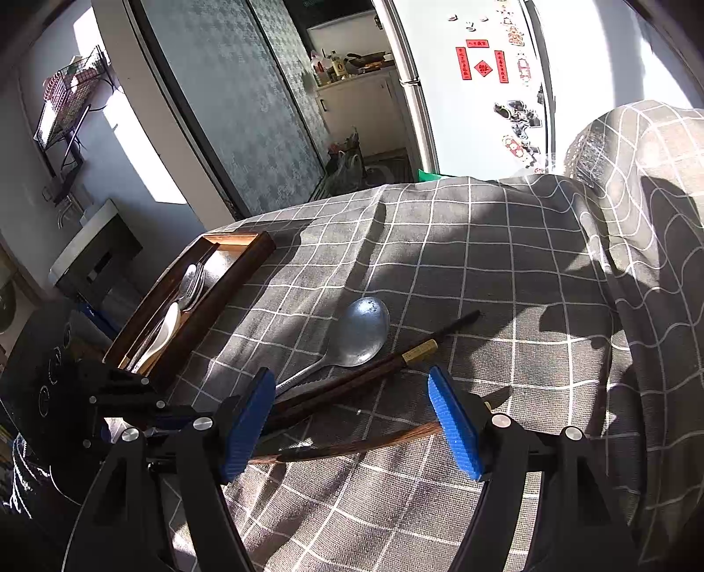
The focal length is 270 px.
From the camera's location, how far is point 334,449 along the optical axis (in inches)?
5.66

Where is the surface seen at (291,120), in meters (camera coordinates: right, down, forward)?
(-0.345, -1.018, 1.296)

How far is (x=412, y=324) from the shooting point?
18.8 cm

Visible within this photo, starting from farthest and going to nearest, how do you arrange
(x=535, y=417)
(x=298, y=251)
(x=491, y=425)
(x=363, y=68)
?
(x=363, y=68), (x=298, y=251), (x=535, y=417), (x=491, y=425)

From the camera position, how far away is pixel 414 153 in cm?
105.2

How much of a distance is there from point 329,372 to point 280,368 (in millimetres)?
42

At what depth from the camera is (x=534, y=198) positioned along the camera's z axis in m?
0.231

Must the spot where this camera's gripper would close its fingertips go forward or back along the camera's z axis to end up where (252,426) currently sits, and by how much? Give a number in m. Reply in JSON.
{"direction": "back", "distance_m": 0.045}

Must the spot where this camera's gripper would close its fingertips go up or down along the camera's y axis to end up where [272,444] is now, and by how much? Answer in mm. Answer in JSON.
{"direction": "down", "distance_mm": 63}

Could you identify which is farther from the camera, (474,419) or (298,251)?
(298,251)

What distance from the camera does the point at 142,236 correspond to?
0.772m

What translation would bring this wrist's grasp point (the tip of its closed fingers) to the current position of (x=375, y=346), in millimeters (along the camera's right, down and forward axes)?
(16, -3, 51)

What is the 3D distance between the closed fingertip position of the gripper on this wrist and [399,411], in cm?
4.6

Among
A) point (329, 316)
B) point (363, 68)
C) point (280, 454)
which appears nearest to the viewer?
point (280, 454)

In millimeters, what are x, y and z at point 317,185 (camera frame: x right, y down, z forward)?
(-212, -688, 1568)

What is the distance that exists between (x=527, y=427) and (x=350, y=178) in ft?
5.592

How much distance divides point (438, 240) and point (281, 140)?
130.5cm

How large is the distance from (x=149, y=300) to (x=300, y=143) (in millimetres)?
1394

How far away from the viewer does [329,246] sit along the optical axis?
0.943ft

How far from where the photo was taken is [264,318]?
244 mm

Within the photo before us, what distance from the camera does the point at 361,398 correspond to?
0.162m

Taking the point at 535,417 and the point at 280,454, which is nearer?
the point at 535,417

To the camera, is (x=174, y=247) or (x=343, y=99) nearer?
(x=174, y=247)

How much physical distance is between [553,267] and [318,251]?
0.762ft

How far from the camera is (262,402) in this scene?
97mm

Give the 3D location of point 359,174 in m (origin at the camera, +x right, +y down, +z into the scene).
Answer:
(0.054, -0.784, 1.614)

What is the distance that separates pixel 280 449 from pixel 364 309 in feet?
0.388
